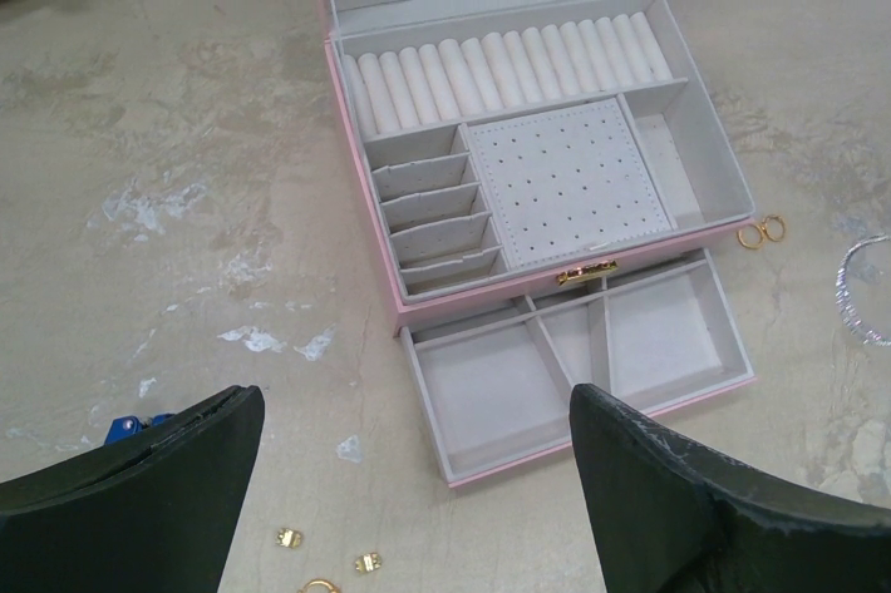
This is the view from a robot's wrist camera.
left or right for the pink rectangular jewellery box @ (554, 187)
Right

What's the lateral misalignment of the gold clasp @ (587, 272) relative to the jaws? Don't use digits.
Right by ninety-four millimetres

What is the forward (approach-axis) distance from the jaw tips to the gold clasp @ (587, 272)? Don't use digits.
One hundred forty-seven millimetres

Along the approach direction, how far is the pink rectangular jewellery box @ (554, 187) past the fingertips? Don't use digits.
One hundred eighty-seven millimetres

